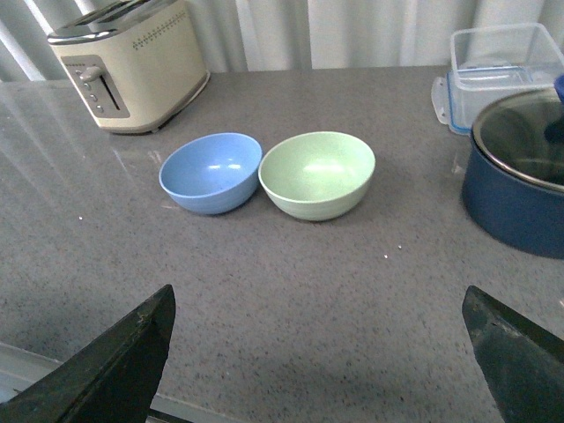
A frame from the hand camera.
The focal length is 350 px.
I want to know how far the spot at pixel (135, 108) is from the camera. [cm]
Roughly 60.6 cm from the viewpoint.

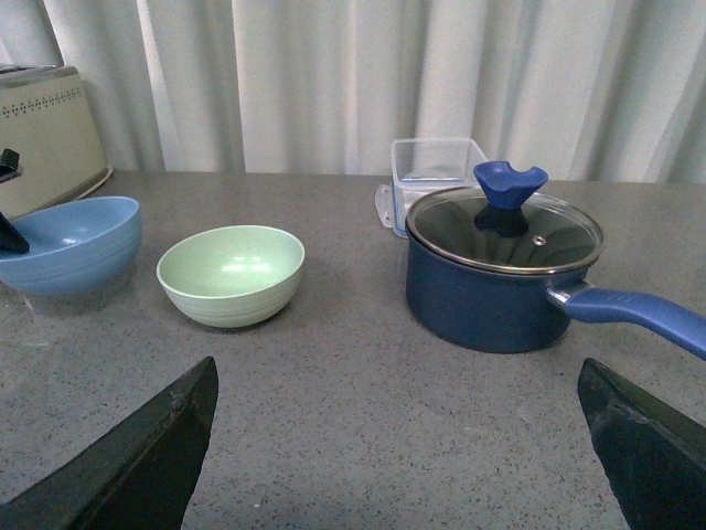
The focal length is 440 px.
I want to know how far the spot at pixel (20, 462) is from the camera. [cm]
Roughly 28.8 cm from the viewpoint.

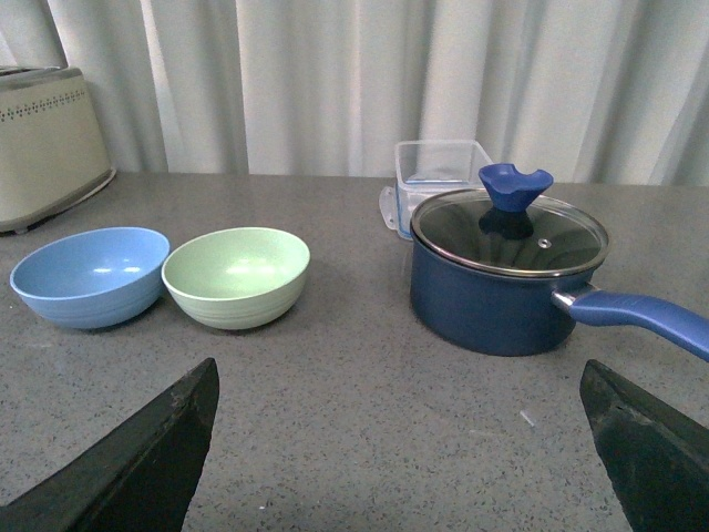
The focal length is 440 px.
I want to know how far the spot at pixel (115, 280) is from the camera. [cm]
Roughly 46.0 cm from the viewpoint.

